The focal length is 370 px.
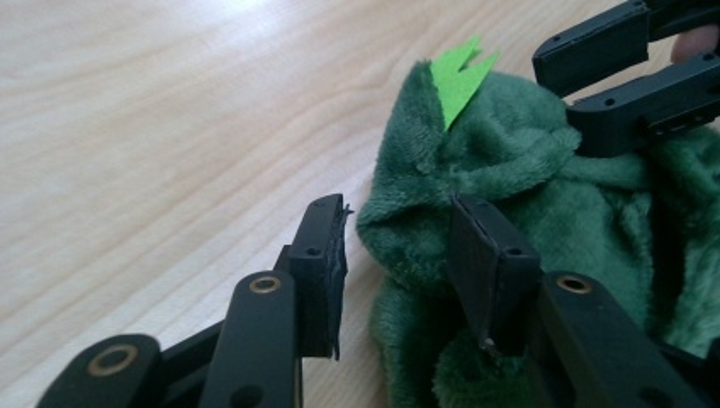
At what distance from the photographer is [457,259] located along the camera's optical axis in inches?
3.55

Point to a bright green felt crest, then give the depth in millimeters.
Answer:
[459,77], 129 millimeters

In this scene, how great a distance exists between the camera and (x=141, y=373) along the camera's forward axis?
2.09 inches

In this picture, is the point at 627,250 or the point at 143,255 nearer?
the point at 627,250

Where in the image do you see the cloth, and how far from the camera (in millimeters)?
[525, 186], 106 millimeters

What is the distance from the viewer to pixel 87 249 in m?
0.144

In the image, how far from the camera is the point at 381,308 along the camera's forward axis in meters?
0.125

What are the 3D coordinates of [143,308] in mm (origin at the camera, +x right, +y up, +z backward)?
(-82, -39, -138)

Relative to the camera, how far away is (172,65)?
7.38 inches

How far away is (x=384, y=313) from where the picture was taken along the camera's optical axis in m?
0.124

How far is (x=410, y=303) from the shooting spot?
4.39 inches

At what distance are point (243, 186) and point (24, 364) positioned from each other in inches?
3.84

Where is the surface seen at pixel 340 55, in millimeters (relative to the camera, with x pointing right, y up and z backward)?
(-11, 84, -208)

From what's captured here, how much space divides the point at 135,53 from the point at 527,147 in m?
0.192

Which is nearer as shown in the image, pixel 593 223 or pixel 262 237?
pixel 593 223

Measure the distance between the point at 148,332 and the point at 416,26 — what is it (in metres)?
0.216

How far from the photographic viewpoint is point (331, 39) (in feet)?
0.697

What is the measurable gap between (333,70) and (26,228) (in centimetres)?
15.5

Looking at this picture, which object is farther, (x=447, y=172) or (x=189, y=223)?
(x=189, y=223)
